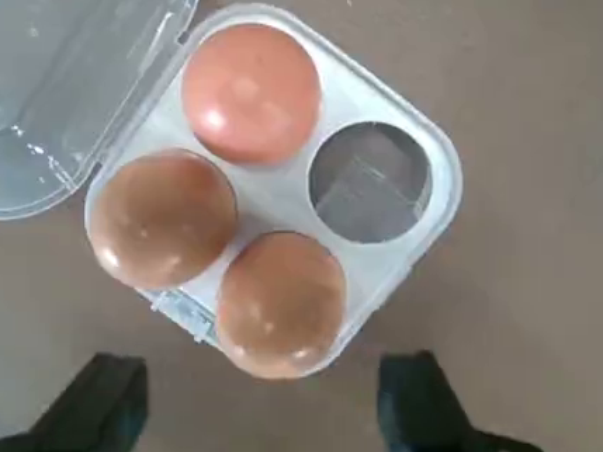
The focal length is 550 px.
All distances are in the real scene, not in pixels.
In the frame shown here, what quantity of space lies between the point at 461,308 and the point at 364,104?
9.7cm

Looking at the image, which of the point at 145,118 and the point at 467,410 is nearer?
the point at 145,118

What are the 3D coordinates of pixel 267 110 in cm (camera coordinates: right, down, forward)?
(-0.9, -3.2, 15.0)

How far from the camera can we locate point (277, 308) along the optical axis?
16.4 cm

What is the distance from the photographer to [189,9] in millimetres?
162

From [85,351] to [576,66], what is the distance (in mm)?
226

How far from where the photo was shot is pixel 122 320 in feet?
0.745

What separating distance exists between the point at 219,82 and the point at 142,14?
0.143 feet

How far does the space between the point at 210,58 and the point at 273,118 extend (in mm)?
24

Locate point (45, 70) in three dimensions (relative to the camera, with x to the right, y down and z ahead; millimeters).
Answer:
(-81, -49, 169)

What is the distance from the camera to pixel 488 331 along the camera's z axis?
0.729ft

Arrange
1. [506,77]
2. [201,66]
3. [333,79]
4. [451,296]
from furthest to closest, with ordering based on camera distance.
[451,296] > [506,77] > [333,79] > [201,66]

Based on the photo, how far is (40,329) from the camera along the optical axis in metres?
0.229

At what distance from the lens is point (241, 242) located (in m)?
0.186

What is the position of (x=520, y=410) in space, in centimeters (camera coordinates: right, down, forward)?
(9.1, 7.7, 23.0)

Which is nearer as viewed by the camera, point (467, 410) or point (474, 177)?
point (474, 177)

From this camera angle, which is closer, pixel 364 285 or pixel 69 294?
pixel 364 285

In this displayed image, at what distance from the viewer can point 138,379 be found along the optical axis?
4.82 inches

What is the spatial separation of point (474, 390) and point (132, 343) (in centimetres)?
14.3

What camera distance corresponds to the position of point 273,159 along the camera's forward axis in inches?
6.36

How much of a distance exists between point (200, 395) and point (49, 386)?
0.065 metres

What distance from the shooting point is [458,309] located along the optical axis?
22.1 centimetres

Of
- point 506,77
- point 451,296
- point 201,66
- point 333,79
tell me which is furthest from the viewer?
point 451,296
